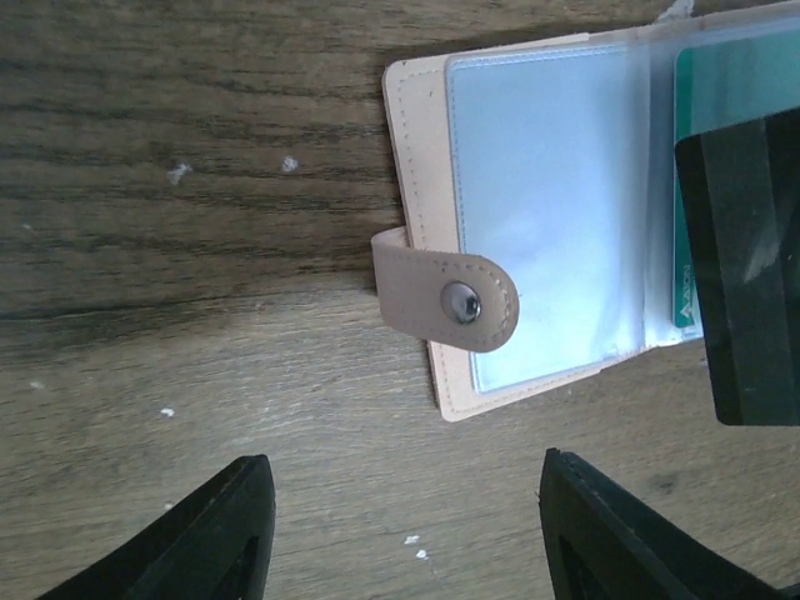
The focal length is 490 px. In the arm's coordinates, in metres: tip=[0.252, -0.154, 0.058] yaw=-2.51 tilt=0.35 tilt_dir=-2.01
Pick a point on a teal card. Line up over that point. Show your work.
Teal card: at (743, 80)
Where the gripper would land: (352, 376)
Error right in the picture ≈ 0.118 m
Error up in the picture ≈ 0.083 m
Picture right, in the arm's axes = (cos(yaw), sin(yaw)) = (cos(-2.51), sin(-2.51)) = (-0.807, -0.590)
Picture up, in the arm's axes = (-sin(yaw), cos(yaw)) = (0.590, -0.807)
Move = error right * picture right + error up * picture up = 0.118 * (-0.807, -0.590) + 0.083 * (0.590, -0.807) = (-0.046, -0.137) m
Target = tip + move = (0.252, -0.154) + (-0.046, -0.137) = (0.206, -0.291) m
Length of the move = sqrt((-0.046)^2 + (-0.137)^2) = 0.145 m
Lined up to begin with (within 0.02 m)? 0.145 >= 0.02, so no
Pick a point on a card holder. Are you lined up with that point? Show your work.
Card holder: at (473, 213)
Where the gripper would land: (352, 376)
Error right in the picture ≈ 0.036 m
Error up in the picture ≈ 0.047 m
Picture right, in the arm's axes = (cos(yaw), sin(yaw)) = (cos(-2.51), sin(-2.51)) = (-0.807, -0.590)
Picture up, in the arm's axes = (-sin(yaw), cos(yaw)) = (0.590, -0.807)
Move = error right * picture right + error up * picture up = 0.036 * (-0.807, -0.590) + 0.047 * (0.590, -0.807) = (-0.001, -0.059) m
Target = tip + move = (0.252, -0.154) + (-0.001, -0.059) = (0.251, -0.213) m
Length of the move = sqrt((-0.001)^2 + (-0.059)^2) = 0.059 m
Lined up (within 0.02 m)? 0.059 >= 0.02, so no
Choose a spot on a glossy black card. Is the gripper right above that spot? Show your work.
Glossy black card: at (740, 169)
Where the gripper would land: (352, 376)
Error right in the picture ≈ 0.088 m
Error up in the picture ≈ 0.058 m
Picture right, in the arm's axes = (cos(yaw), sin(yaw)) = (cos(-2.51), sin(-2.51)) = (-0.807, -0.590)
Picture up, in the arm's axes = (-sin(yaw), cos(yaw)) = (0.590, -0.807)
Move = error right * picture right + error up * picture up = 0.088 * (-0.807, -0.590) + 0.058 * (0.590, -0.807) = (-0.037, -0.099) m
Target = tip + move = (0.252, -0.154) + (-0.037, -0.099) = (0.215, -0.253) m
Length of the move = sqrt((-0.037)^2 + (-0.099)^2) = 0.106 m
Lined up (within 0.02 m)? 0.106 >= 0.02, so no
